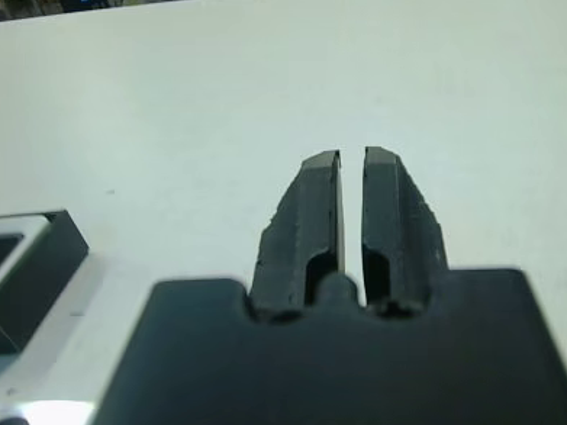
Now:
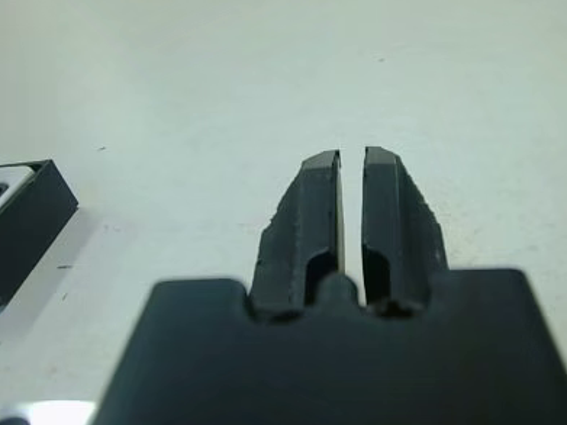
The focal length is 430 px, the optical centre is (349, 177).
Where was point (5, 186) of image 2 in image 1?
[21, 236]
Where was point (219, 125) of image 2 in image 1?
[223, 168]
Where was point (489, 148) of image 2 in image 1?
[481, 196]
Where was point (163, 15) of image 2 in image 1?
[166, 51]
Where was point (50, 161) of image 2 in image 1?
[64, 211]
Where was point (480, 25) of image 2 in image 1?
[472, 67]
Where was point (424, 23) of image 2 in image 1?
[418, 65]
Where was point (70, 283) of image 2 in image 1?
[83, 331]
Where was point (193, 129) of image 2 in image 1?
[198, 172]
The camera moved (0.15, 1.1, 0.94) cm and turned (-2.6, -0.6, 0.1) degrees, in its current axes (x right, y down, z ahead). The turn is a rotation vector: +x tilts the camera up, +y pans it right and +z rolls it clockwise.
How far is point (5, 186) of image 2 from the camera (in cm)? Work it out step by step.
In image 1: (21, 236)
Lens distortion: small
With the camera's turn undone = (21, 236) rotated by (2.6, 0.6, -0.1) degrees = (30, 216)
Shift in y = 216 - 186 = 30 px
Pixels from centre = 216 - 177 = 39 px
Depth = (focal length × move down - pixels from centre × move ahead) / shift = (430 × 1.1 - 39 × 0.94) / 30 = (473 - 36.66) / 30 = 436.34 / 30 = 14.5 cm
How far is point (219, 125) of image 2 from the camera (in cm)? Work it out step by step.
In image 1: (223, 168)
Lens distortion: small
With the camera's turn undone = (223, 168) rotated by (2.6, 0.6, -0.1) degrees = (228, 149)
Shift in y = 149 - 125 = 24 px
Pixels from centre = 149 - 177 = -28 px
Depth = (focal length × move down - pixels from centre × move ahead) / shift = (430 × 1.1 - (-28) × 0.94) / 24 = (473 - (-26.32)) / 24 = 499.32 / 24 = 20.8 cm
